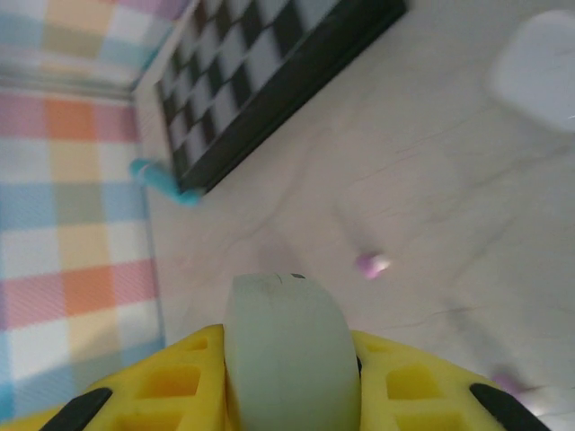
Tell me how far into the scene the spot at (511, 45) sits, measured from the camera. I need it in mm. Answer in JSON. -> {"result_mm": 183}
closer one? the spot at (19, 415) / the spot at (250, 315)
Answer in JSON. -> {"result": "spot at (250, 315)"}
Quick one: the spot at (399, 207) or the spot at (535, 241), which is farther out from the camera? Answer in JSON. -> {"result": "spot at (399, 207)"}
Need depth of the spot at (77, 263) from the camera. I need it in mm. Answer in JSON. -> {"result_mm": 690}
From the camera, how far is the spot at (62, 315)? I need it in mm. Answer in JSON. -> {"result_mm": 661}
